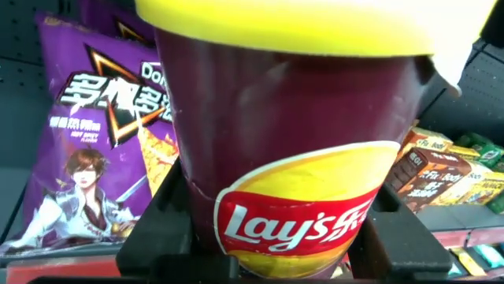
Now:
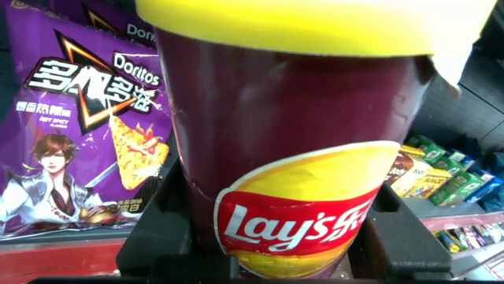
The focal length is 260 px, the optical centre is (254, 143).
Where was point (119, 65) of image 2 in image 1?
[146, 74]
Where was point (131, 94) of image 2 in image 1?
[159, 104]
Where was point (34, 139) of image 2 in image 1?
[66, 154]
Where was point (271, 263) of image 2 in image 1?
moved
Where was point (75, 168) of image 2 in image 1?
[106, 182]
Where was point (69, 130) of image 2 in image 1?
[99, 144]
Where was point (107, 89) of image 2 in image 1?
[135, 100]
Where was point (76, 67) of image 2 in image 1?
[105, 79]
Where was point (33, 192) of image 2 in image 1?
[66, 207]
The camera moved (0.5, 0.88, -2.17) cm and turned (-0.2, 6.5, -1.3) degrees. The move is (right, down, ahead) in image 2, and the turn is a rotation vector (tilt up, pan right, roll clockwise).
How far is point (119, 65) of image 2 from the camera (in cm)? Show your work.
Same point in image 1: (146, 74)
Lens distortion: small
Without the rotation = (146, 74) rotated by (0.2, -6.5, 1.3) degrees = (111, 66)
Shift in x = 111 - 119 = -8 px, too small to triangulate
Estimated depth: about 27.0 cm
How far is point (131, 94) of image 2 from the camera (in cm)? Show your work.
Same point in image 1: (159, 104)
Lens distortion: small
Without the rotation = (159, 104) rotated by (0.2, -6.5, 1.3) degrees = (125, 98)
Shift in x = 125 - 131 = -6 px, too small to triangulate
Estimated depth: about 28.2 cm
